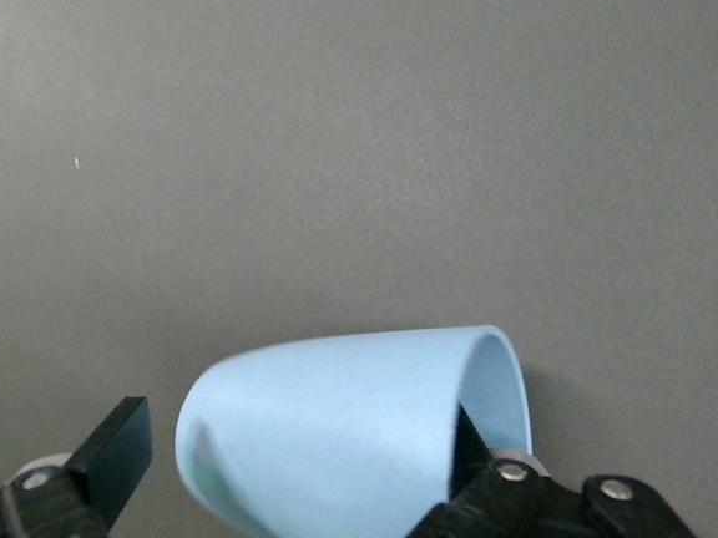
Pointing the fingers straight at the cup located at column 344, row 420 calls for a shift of 0.6 inches to the right and 0.8 inches up.
